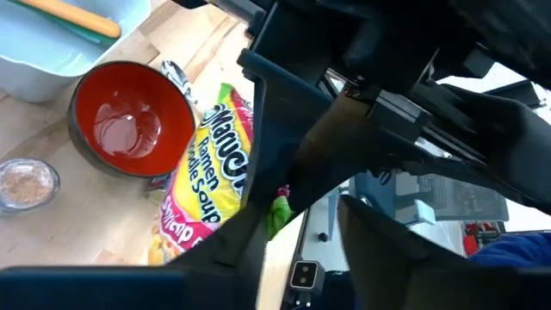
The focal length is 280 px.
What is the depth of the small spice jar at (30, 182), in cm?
19.8
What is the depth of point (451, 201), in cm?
162.8
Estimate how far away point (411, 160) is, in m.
0.10
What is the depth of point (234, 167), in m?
0.12
